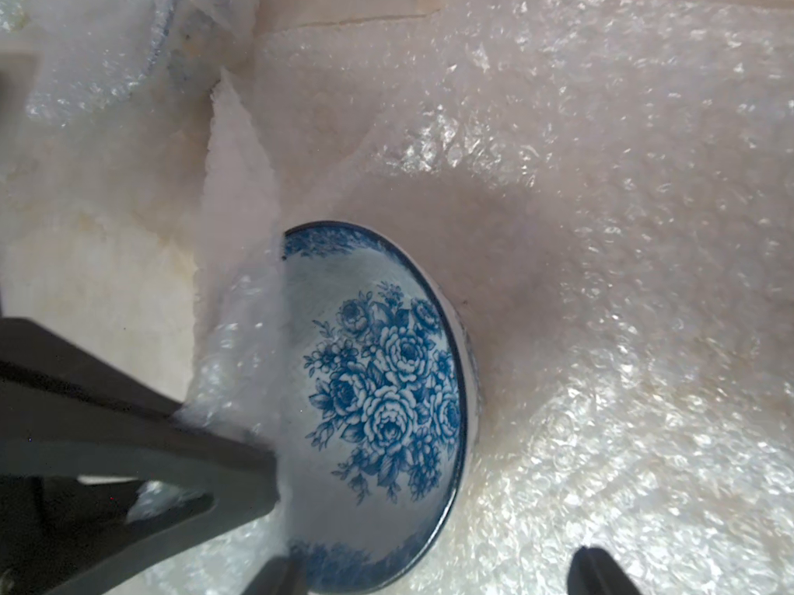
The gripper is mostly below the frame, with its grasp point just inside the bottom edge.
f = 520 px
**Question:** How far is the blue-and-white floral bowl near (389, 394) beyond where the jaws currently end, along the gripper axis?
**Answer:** 9.7 cm

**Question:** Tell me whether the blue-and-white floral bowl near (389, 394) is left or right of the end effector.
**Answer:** left

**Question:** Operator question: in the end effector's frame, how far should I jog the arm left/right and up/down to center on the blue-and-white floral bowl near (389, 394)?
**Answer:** 2.1 cm to the left, then 3.1 cm down

